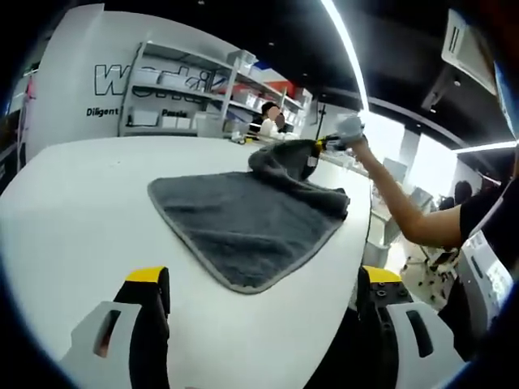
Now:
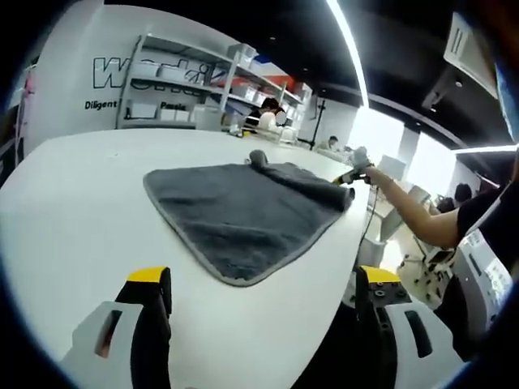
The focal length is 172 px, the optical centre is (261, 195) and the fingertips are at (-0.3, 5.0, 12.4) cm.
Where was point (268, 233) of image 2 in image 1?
[273, 241]
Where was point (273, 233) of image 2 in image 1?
[279, 241]
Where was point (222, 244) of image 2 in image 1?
[229, 252]
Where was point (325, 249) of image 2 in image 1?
[330, 255]
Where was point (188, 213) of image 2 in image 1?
[193, 221]
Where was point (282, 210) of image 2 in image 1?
[286, 217]
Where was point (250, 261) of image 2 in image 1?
[257, 268]
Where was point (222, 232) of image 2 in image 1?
[229, 241]
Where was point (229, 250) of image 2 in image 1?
[236, 258]
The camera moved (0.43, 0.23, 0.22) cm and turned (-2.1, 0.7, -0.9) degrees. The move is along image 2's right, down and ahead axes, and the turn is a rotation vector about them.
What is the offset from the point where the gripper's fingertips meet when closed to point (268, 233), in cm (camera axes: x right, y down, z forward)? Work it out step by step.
Match in image 1: (273, 241)
Lens distortion: small
With the camera's turn undone = (273, 241) rotated by (2.1, -0.7, 0.9) degrees = (270, 234)
Shift in x = 270 - 268 = 2 px, too small to triangulate
Estimated depth ~ 23.2 cm
Right of the camera ~ 0.8 cm
Down from the camera ~ 5.2 cm
Offset = (right, down, depth) - fingertips = (0.8, 5.2, 23.2) - (-0.3, 5.0, 12.4) = (1.1, 0.2, 10.8) cm
Would the fingertips close on that exact spot? no
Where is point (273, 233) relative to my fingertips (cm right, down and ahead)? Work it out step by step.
Match in image 1: (279, 241)
Lens distortion: small
With the camera's turn undone = (279, 241) rotated by (2.1, -0.7, 0.9) degrees = (276, 235)
Shift in x = 276 - 273 = 3 px, too small to triangulate
Estimated depth ~ 23.7 cm
Right of the camera = (x - centre x) * depth / focal length = (273 - 261) * 23.7 / 172 = 1.7 cm
Down from the camera = (y - centre y) * depth / focal length = (233 - 195) * 23.7 / 172 = 5.2 cm
Offset = (right, down, depth) - fingertips = (1.7, 5.2, 23.7) - (-0.3, 5.0, 12.4) = (2.0, 0.2, 11.3) cm
Would the fingertips close on that exact spot? no
